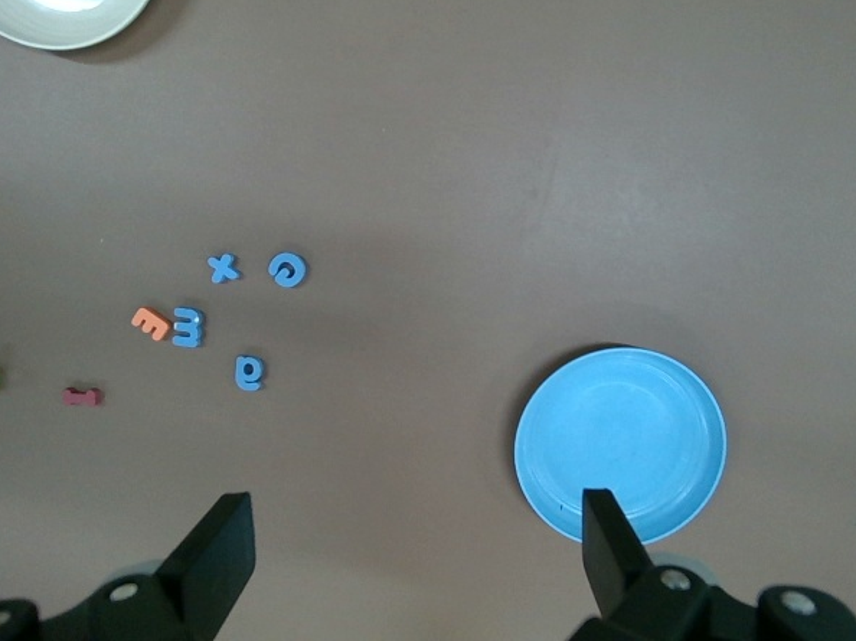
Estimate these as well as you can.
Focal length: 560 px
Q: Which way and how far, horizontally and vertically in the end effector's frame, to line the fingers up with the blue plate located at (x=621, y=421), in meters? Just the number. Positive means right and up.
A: 0.175, -0.102
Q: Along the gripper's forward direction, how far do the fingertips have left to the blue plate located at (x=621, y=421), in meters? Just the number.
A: 0.360
